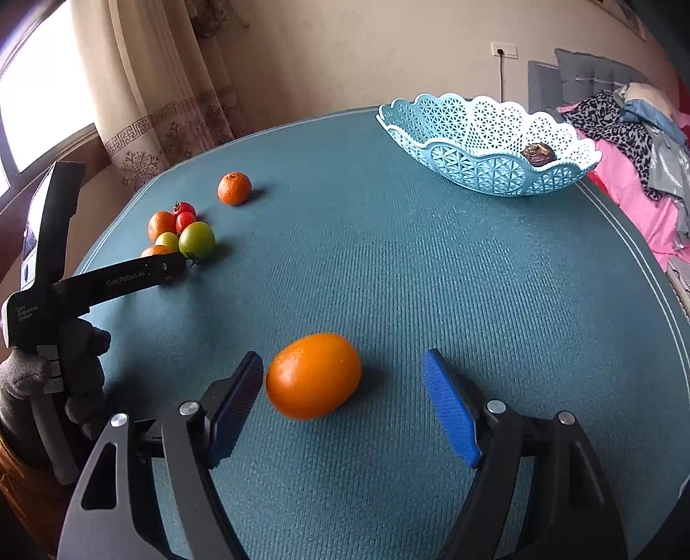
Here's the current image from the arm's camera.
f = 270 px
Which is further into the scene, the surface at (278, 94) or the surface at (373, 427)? The surface at (278, 94).
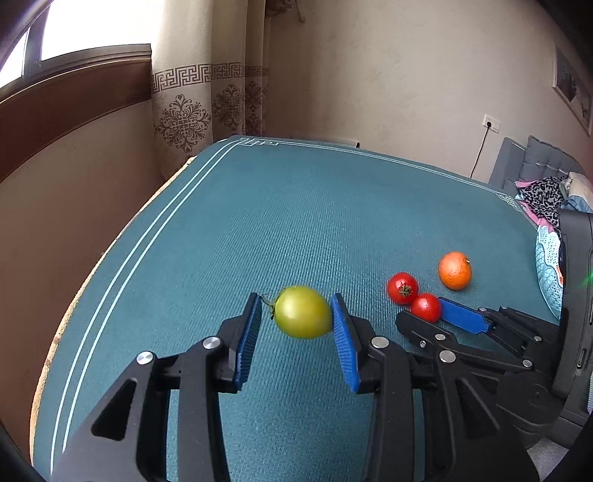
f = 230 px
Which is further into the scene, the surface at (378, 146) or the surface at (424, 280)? The surface at (378, 146).
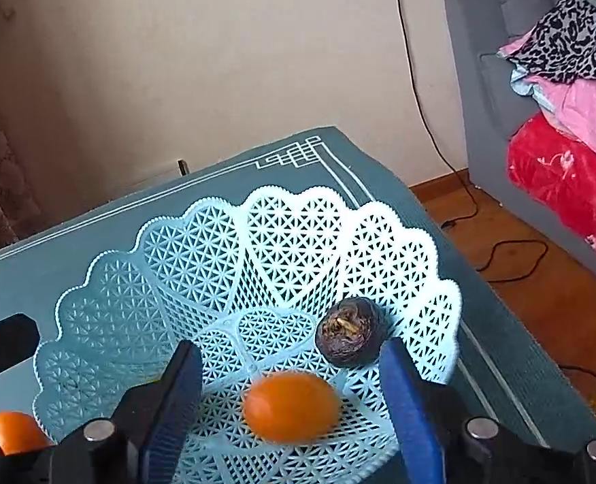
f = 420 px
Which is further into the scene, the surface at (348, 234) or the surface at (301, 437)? The surface at (348, 234).
